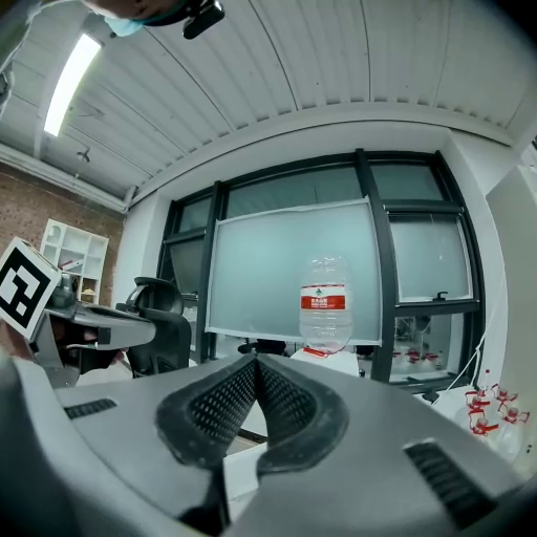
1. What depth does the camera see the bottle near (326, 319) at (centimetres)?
Roughly 57.6 cm
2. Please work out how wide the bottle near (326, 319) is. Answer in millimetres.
Roughly 202 mm
